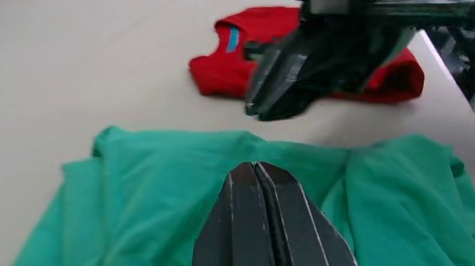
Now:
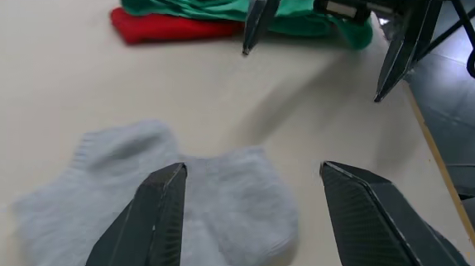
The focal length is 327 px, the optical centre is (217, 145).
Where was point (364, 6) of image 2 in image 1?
moved
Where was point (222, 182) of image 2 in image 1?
hidden
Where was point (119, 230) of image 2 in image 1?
on the gripper
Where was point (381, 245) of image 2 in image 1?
on the gripper
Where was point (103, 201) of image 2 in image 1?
hidden
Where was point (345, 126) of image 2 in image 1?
hidden
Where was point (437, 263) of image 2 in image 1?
on the gripper
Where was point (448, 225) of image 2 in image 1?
out of view
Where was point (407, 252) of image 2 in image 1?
on the gripper
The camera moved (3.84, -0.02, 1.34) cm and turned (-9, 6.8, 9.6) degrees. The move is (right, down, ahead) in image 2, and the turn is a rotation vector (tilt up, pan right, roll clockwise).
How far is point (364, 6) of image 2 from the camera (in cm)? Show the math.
Match in image 1: it moved, so can't triangulate
Depth ≈ 21.1 cm
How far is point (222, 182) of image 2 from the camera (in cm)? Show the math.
Match in image 1: hidden, so can't triangulate
Depth ≈ 18.4 cm
